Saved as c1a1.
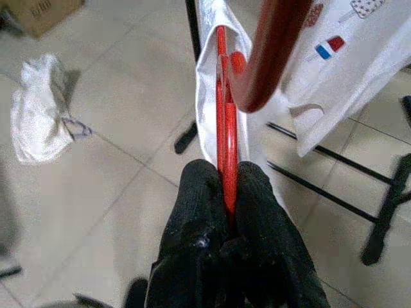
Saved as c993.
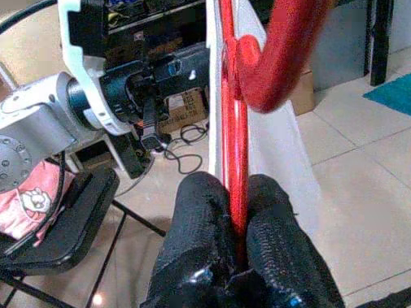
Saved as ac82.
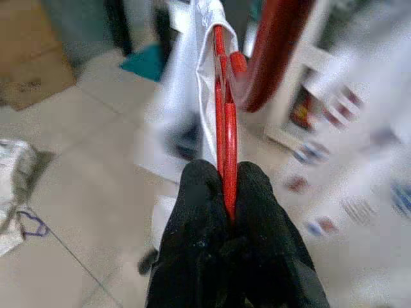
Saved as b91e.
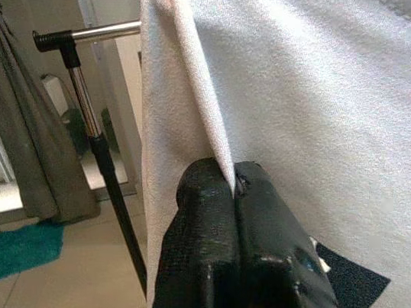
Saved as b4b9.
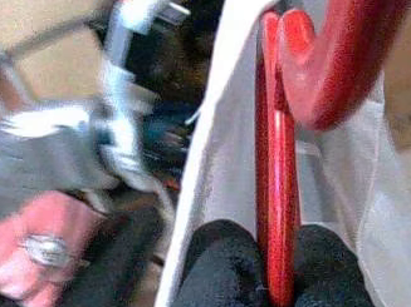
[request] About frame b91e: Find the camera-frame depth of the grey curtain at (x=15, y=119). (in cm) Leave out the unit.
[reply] 112.2
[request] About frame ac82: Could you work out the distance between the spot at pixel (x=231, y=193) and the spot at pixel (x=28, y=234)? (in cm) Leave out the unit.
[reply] 102.8
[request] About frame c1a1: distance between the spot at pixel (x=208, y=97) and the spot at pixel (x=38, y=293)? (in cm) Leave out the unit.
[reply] 88.6
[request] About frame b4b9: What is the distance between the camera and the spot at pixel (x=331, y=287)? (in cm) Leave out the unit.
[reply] 6.8
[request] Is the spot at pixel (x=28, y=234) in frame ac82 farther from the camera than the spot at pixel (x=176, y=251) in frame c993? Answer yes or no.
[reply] yes
